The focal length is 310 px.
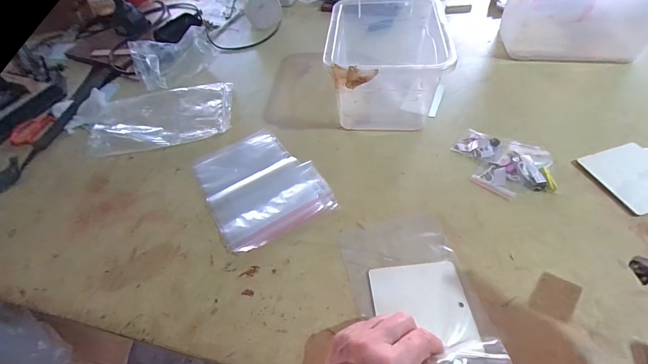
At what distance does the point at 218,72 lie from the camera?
0.697 metres

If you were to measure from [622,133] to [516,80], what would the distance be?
18.0cm

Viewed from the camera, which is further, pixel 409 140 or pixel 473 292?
pixel 409 140

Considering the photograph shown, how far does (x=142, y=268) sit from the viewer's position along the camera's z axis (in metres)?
0.395

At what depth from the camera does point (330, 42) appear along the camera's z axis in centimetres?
48.3

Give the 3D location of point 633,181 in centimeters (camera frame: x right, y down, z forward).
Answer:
(41.1, -0.1, 41.6)

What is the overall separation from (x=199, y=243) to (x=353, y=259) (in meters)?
0.203

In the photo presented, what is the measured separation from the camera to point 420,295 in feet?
1.139

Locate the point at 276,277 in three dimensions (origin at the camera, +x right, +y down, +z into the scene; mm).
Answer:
(-57, 114, 373)

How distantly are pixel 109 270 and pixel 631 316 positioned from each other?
1.942ft

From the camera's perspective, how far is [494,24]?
28.74 inches

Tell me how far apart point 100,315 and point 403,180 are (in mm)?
410

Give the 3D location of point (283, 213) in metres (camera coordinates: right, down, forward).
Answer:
(-0.054, 0.043, 0.422)

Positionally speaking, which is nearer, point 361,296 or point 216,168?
point 361,296

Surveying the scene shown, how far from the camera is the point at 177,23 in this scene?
0.784 m

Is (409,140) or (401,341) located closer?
(401,341)

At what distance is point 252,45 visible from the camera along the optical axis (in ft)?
2.571

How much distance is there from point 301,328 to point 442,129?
1.213 ft

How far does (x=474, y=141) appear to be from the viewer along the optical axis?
482 millimetres

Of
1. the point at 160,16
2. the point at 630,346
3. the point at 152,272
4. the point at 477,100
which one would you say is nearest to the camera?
the point at 630,346

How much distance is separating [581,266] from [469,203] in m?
0.135

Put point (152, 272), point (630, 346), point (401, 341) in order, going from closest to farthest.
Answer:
point (401, 341)
point (630, 346)
point (152, 272)

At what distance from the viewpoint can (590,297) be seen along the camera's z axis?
0.336 m
